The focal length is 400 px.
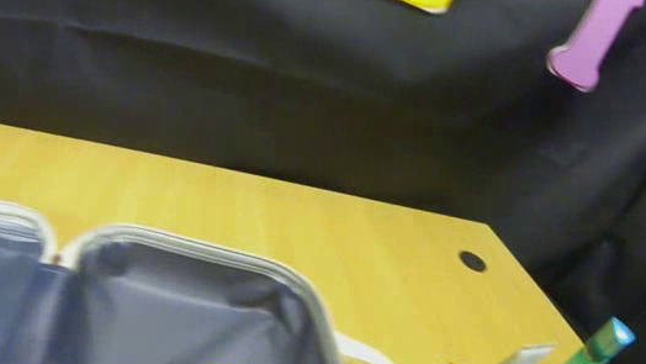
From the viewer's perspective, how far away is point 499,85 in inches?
22.81

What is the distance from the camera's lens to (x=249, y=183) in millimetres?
567

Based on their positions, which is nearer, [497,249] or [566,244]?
[497,249]

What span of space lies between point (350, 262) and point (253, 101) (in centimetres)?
28.5

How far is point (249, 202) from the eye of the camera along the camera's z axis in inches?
20.53

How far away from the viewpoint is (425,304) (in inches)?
17.99

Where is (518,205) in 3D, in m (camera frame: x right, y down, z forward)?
(0.396, 0.049, 0.722)

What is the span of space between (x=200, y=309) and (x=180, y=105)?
1.103ft

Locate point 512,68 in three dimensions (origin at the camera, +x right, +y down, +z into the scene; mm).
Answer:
(305, -218, 565)

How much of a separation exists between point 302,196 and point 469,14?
0.406m

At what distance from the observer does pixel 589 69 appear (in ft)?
1.878

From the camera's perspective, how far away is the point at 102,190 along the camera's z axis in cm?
42.8

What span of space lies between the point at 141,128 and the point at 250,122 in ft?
0.541

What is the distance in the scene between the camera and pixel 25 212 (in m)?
0.270

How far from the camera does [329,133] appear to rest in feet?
1.926

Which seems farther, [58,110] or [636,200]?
[636,200]

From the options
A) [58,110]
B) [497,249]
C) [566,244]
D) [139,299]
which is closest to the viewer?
[139,299]

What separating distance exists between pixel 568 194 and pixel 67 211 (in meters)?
0.896

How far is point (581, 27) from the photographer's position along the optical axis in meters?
0.529

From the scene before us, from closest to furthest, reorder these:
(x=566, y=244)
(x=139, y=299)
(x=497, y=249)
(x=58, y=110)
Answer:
1. (x=139, y=299)
2. (x=58, y=110)
3. (x=497, y=249)
4. (x=566, y=244)

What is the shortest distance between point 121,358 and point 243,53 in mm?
434

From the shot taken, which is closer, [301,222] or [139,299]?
[139,299]

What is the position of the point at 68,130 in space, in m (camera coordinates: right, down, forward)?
(-0.388, -0.096, 0.500)
